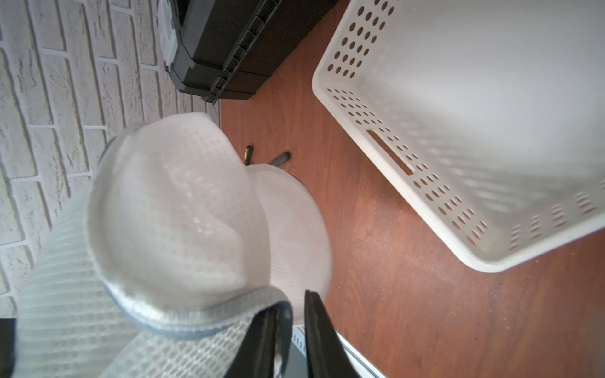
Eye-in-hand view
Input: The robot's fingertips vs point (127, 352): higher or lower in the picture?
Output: Higher.
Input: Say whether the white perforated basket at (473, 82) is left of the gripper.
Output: No.
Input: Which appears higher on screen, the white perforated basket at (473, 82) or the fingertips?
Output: The white perforated basket at (473, 82).
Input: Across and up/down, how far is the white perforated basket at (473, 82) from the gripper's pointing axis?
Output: 18.1 centimeters right and 7.9 centimeters up.
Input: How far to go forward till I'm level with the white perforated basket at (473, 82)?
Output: 17.3 centimeters.
